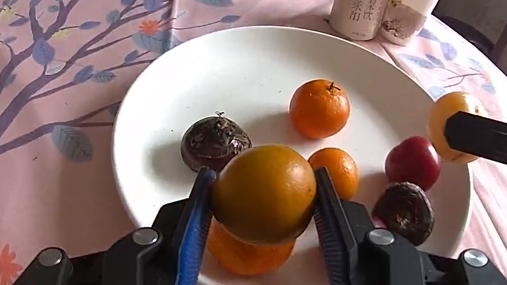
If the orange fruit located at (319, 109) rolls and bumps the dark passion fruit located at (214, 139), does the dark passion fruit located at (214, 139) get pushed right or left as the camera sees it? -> left
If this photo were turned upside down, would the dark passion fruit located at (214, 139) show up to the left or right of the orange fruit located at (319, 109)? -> right
